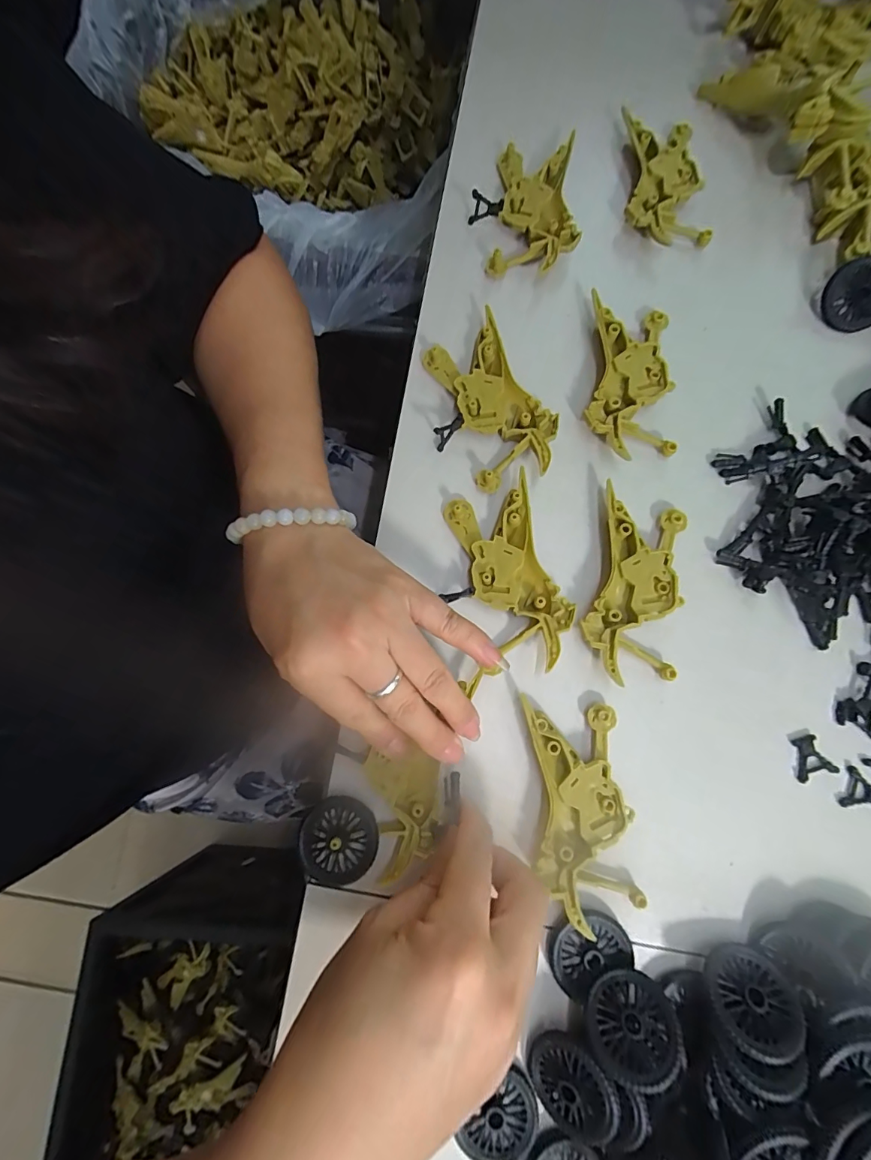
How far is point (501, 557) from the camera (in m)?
0.241
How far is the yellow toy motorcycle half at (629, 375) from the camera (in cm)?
26.9
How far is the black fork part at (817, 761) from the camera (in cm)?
23.3
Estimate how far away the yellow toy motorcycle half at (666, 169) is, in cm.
29.4
